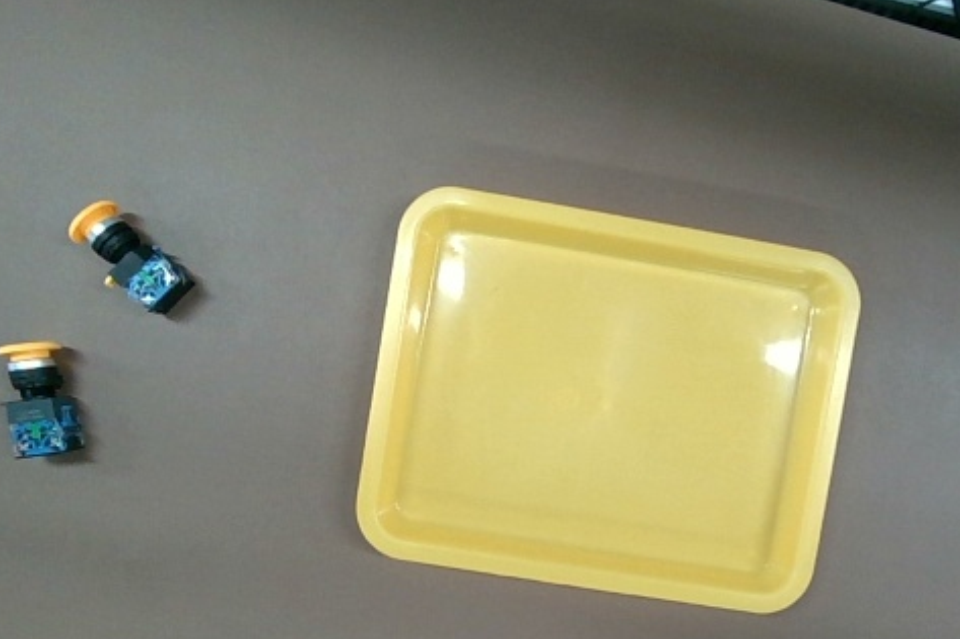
The vector from the yellow buttons seen at (x=35, y=406) to the yellow tray seen at (x=603, y=400) has a length of 40.1 centimetres.
The estimated width of the yellow tray is 33.8 centimetres.
In this image, the depth of the yellow tray is roughly 58.6 centimetres.
